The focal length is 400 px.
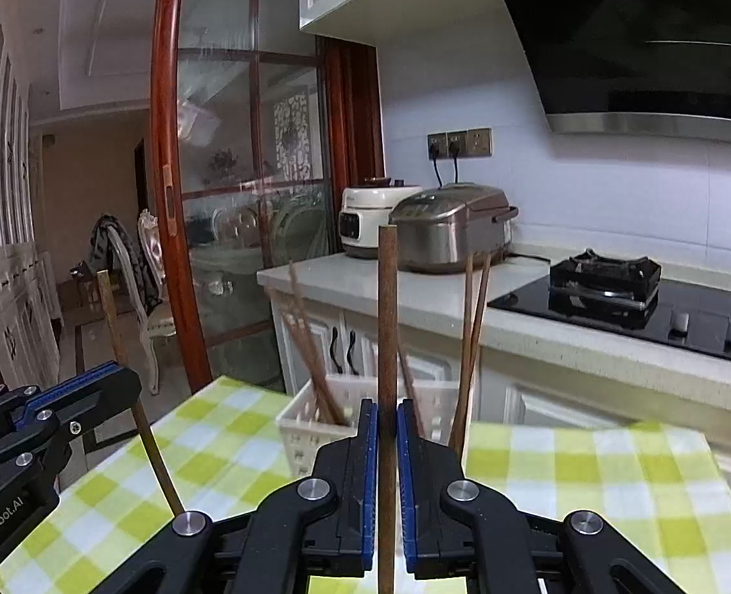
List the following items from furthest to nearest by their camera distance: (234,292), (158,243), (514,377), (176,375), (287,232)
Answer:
(158,243)
(176,375)
(287,232)
(234,292)
(514,377)

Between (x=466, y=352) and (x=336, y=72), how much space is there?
57.83 inches

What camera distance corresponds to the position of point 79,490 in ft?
1.258

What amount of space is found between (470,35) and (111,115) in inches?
197.96

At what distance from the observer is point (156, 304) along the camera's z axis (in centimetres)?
233.2

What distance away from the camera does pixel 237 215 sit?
1314mm

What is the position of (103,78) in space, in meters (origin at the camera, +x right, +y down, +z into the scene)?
(-2.960, -2.480, 3.232)

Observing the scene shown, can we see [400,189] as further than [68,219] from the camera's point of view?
No

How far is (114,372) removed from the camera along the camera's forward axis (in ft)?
0.469

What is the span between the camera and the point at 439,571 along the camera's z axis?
64mm

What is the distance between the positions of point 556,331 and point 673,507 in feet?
1.080

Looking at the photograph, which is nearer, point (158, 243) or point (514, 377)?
point (514, 377)

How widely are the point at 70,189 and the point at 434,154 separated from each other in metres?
4.848

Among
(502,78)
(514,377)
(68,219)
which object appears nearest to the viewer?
(514,377)

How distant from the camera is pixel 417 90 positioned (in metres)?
1.309

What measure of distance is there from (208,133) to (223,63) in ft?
0.886

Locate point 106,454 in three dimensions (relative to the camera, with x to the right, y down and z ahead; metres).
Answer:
(-1.304, 0.761, 1.558)

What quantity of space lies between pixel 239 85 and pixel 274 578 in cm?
147.7

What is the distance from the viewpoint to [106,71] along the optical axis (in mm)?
3144

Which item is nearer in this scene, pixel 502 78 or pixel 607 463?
pixel 607 463

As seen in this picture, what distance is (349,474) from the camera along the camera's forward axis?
0.084 meters

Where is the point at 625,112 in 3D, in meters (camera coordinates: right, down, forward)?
(0.616, -0.456, 0.729)

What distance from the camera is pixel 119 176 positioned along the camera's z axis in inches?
174.05
